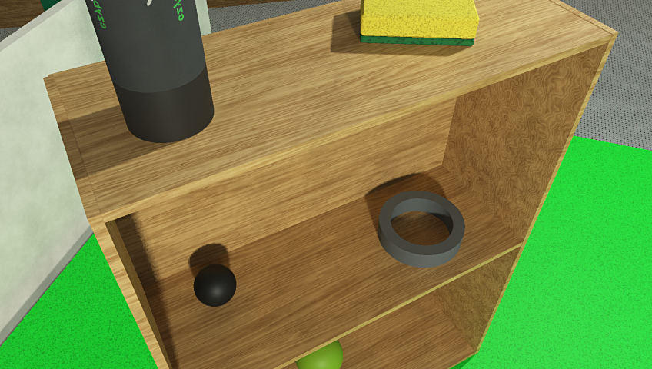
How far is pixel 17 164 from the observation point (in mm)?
862

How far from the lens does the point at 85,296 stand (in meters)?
0.93

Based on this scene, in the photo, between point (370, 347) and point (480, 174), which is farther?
point (370, 347)

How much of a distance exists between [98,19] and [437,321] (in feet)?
2.46

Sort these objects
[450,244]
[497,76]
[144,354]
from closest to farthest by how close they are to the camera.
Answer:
[497,76], [450,244], [144,354]

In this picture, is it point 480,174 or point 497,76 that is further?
point 480,174

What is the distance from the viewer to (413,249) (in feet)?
2.00

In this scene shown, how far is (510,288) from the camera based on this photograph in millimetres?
945

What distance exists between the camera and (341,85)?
0.39 m

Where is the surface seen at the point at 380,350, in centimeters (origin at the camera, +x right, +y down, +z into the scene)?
(8.9, 26.9, 85.1)

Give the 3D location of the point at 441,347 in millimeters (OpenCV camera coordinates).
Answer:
(188, 265, 855)

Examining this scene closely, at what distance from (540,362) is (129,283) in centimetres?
72.2

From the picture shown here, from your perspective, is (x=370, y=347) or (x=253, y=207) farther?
(x=370, y=347)

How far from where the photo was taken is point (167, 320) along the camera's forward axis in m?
0.57

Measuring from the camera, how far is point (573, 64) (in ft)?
1.63

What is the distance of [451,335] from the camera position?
2.857ft

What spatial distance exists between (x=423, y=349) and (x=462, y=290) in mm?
121

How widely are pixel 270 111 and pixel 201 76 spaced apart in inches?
2.21

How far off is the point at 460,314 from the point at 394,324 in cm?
11.2

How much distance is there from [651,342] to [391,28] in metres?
0.77

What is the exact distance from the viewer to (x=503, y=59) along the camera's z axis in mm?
421

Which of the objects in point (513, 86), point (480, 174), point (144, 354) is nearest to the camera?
point (513, 86)

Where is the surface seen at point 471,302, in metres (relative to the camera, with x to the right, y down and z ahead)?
(0.223, 0.181, 0.807)
